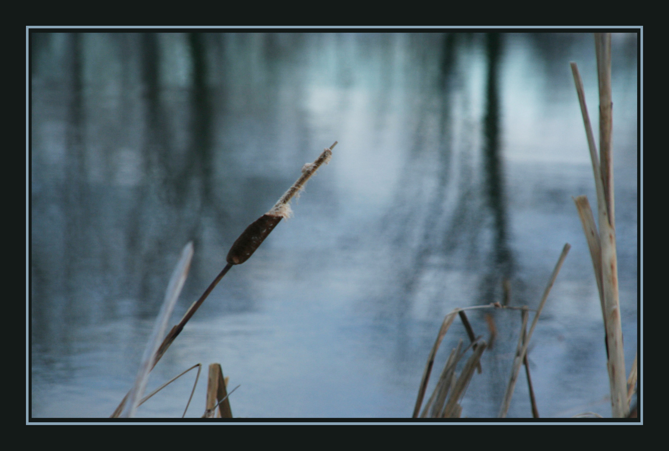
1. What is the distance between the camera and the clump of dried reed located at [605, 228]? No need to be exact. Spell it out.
Ninety centimetres
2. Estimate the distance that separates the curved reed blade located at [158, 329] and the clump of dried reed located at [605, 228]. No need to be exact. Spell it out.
Fifty-seven centimetres
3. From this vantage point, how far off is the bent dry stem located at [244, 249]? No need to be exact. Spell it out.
Seventy-two centimetres
